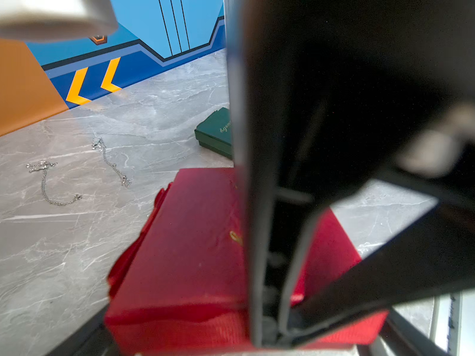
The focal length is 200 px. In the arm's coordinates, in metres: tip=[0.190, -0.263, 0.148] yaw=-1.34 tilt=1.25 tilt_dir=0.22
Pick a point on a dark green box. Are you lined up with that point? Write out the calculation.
Dark green box: pixel (213, 134)
Spot straight below the gripper: (244, 337)
Error right in the image ≈ -0.057 m
Error up in the image ≈ 0.256 m
Image right, in the arm's axes = (cos(yaw), sin(yaw)) = (cos(-1.34), sin(-1.34)) = (0.229, -0.973)
Image up, in the arm's axes = (-sin(yaw), cos(yaw)) = (0.973, 0.229)
Move = error right × image right + error up × image up = -0.057 × (0.229, -0.973) + 0.256 × (0.973, 0.229) = (0.236, 0.114) m
Goal = tip + move = (0.190, -0.263) + (0.236, 0.114) = (0.426, -0.149) m
Length of the move = √(0.236² + 0.114²) = 0.262 m
Lined up (within 0.02 m)? 0.262 ≥ 0.02, so no
